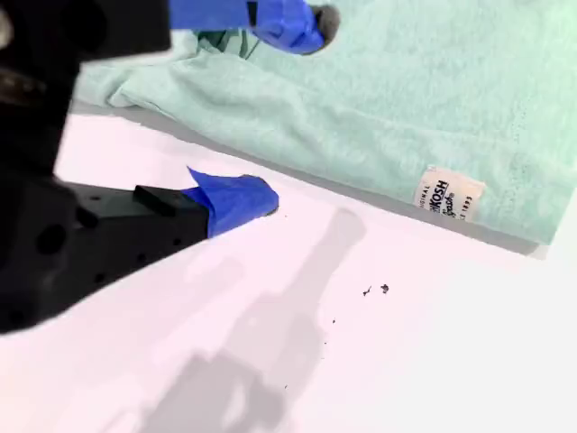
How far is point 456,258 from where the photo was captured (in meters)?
0.11

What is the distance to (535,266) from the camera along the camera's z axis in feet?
0.34

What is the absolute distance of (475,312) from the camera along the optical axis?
0.345ft

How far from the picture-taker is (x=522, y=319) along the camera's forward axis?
0.327ft

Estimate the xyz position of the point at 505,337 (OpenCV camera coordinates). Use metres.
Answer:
(0.061, 0.033, 0.100)

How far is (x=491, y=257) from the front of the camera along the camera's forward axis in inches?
4.25

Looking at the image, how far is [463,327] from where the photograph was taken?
105 mm

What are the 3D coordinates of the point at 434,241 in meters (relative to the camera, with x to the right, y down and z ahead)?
(0.047, 0.007, 0.117)

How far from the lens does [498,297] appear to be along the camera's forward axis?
104mm

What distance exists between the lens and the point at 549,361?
94mm

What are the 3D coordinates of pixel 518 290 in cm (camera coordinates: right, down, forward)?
(6.6, 2.0, 10.2)

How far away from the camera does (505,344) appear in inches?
3.92
